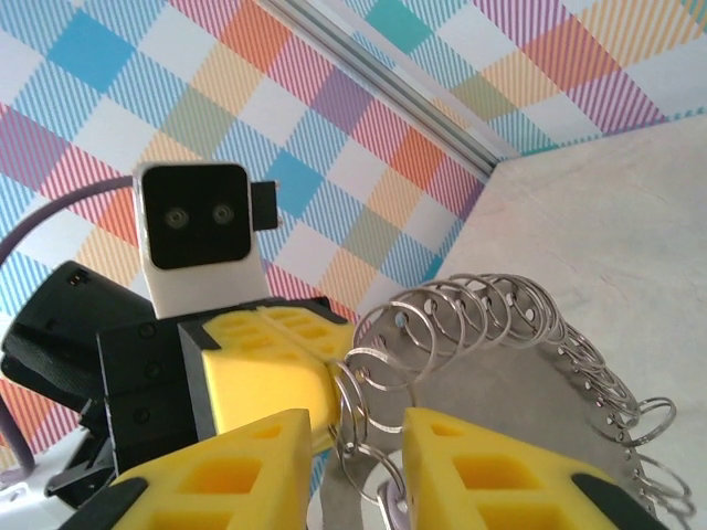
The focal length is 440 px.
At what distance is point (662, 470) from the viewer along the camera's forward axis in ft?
1.061

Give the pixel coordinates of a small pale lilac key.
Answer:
[391, 507]

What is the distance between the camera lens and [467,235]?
749mm

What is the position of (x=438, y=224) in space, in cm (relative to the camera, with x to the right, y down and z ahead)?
(17.3, -8.1, 83.9)

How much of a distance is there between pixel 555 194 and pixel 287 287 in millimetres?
443

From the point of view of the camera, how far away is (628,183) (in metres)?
0.503

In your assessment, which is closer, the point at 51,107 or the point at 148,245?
the point at 148,245

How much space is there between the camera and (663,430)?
1.092 ft

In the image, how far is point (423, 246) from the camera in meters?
0.832

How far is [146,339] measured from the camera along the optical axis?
159 millimetres

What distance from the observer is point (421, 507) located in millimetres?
71

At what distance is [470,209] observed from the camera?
2.821ft

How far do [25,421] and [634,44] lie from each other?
36.90 inches

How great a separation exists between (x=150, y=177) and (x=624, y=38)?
0.521 meters

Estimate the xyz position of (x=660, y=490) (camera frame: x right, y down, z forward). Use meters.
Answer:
(0.227, 0.164, 0.314)

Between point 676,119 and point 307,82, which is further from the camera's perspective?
point 307,82

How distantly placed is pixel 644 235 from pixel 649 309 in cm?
9.0
